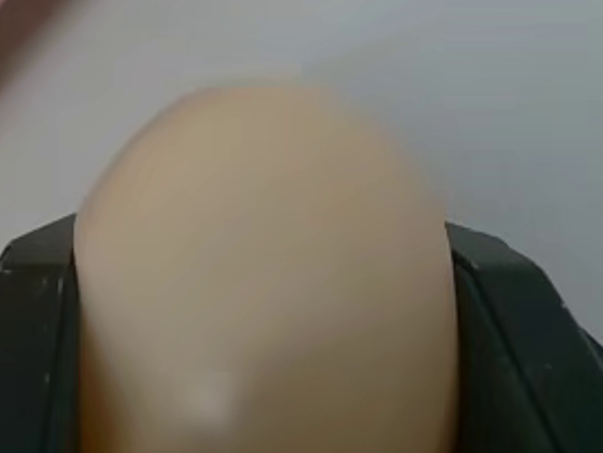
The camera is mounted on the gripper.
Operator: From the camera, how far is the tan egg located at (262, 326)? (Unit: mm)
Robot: 70
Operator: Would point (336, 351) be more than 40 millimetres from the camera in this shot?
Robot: yes
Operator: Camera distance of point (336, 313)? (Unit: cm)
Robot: 7.2
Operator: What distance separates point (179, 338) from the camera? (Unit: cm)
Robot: 7.0
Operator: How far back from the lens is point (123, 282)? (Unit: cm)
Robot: 7.2
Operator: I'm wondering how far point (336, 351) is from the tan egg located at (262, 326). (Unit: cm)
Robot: 0.6
